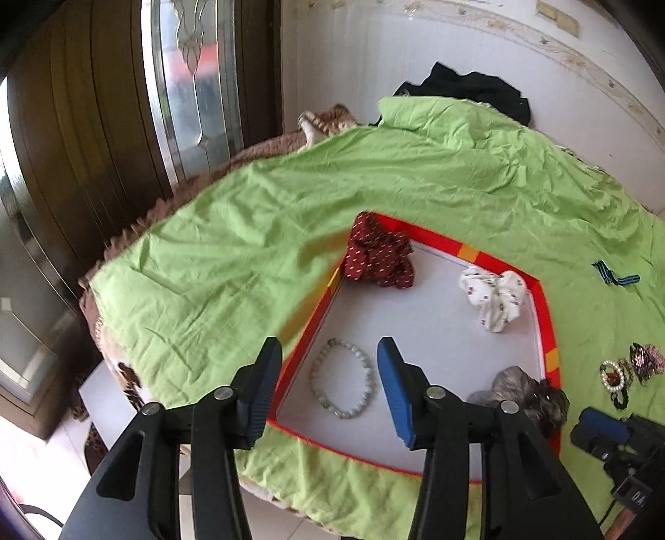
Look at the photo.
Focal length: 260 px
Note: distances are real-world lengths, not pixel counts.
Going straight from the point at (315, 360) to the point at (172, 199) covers 16.3 inches.
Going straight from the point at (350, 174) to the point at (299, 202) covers 5.9 inches.
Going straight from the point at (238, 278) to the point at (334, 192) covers 7.7 inches.
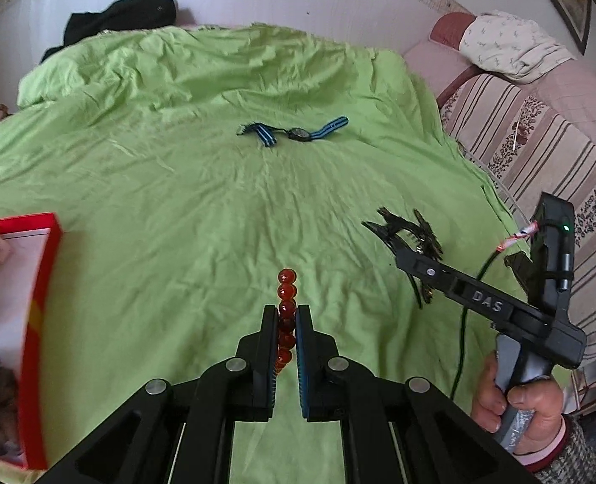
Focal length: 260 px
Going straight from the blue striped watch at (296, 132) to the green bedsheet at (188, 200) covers 10.8 inches.
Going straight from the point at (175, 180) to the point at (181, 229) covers 3.5 inches.
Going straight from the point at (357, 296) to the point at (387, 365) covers 3.2 inches.
